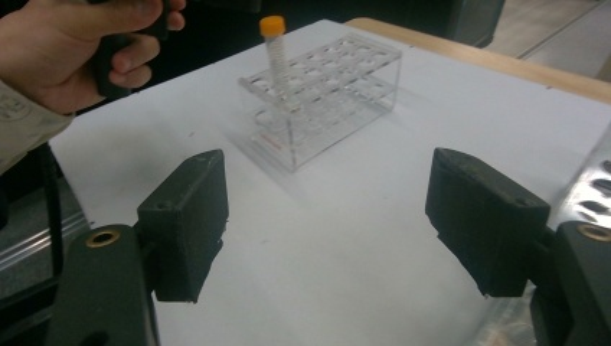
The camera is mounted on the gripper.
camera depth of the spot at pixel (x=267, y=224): 271 millimeters
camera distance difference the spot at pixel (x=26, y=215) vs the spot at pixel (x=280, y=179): 930 millimeters
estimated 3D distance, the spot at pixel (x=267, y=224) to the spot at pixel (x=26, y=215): 1451 millimeters
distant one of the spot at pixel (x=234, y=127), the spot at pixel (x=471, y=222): The spot at pixel (x=234, y=127)
